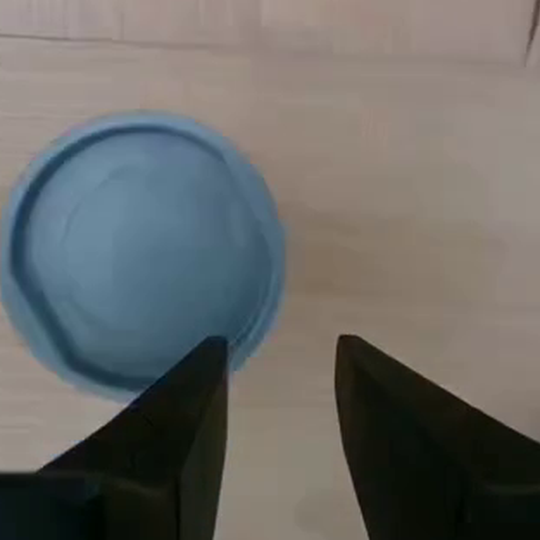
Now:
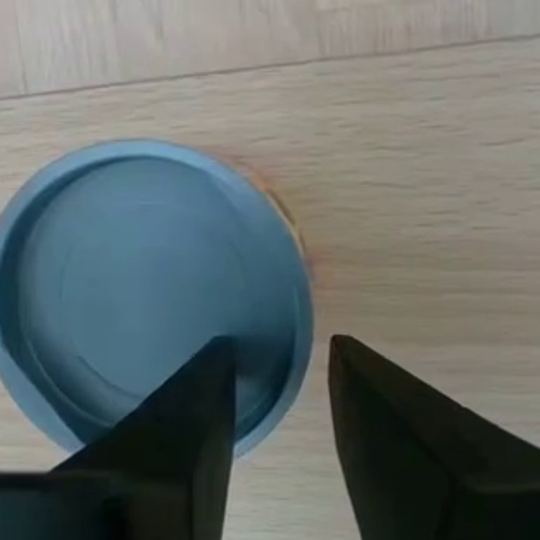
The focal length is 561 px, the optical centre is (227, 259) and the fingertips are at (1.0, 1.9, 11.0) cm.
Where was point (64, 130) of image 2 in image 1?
[36, 72]
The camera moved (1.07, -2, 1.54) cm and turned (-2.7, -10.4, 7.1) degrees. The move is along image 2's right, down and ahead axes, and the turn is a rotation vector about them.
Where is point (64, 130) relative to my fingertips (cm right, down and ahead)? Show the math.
Match in image 1: (36, 72)
Lens distortion: small
Corrected for the turn = (36, 72) rotated by (2.7, 10.4, -7.1) degrees = (120, 70)
Shift in y = 70 − 130 = -60 px
Pixels from centre = 70 − 259 = -189 px
Depth = (focal length × move down − pixels from centre × move ahead) / shift = (561 × (-2) − (-189) × 1.54) / (-60) = (-1122 − (-291.06)) / (-60) = -830.94 / (-60) = 13.8 cm
Right of the camera = (x − centre x) × depth / focal length = (64 − 227) × 13.8 / 561 = -4.0 cm
Down from the camera = (y − centre y) × depth / focal length = (130 − 259) × 13.8 / 561 = -3.2 cm
Offset = (right, down, depth) − fingertips = (-4.0, -3.2, 13.8) − (1.0, 1.9, 11.0) = (-5.0, -5.1, 2.8) cm
If I closed now, would that point be between the fingertips? no
